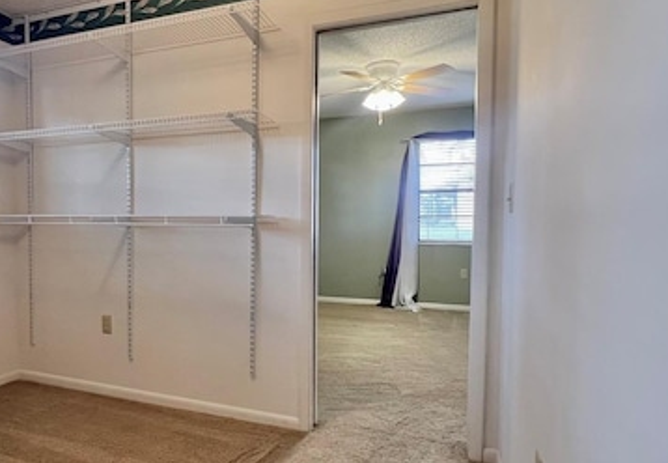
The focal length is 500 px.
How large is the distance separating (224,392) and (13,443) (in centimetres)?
108

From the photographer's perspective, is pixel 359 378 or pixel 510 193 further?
pixel 359 378

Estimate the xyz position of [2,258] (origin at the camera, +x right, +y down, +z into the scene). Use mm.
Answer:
(-2128, 171, 2921)

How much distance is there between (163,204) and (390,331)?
2962mm

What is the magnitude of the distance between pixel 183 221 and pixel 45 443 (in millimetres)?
1298

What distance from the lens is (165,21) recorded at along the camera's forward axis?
253cm

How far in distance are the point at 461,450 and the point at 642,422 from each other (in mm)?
1869

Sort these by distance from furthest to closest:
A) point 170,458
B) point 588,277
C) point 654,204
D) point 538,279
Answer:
point 170,458 → point 538,279 → point 588,277 → point 654,204

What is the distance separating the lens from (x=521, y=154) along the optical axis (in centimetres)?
195

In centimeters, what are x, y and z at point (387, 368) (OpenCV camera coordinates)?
(36, 103, 376)

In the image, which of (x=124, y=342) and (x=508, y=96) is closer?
(x=508, y=96)

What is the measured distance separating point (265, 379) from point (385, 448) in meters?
0.69

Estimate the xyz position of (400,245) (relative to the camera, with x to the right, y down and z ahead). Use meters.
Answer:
(0.76, 0.21, 6.53)

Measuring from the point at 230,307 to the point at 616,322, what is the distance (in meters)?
2.11

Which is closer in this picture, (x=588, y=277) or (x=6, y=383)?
(x=588, y=277)

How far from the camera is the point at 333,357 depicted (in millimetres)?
4005

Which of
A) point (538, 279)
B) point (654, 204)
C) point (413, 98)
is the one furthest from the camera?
point (413, 98)

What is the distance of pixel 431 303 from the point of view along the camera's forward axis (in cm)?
658

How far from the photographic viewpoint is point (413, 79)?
4.18 meters

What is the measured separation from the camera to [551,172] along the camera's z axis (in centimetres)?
141

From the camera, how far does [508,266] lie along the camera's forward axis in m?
2.17

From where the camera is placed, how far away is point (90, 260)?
2.92m

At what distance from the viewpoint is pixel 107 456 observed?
81.1 inches
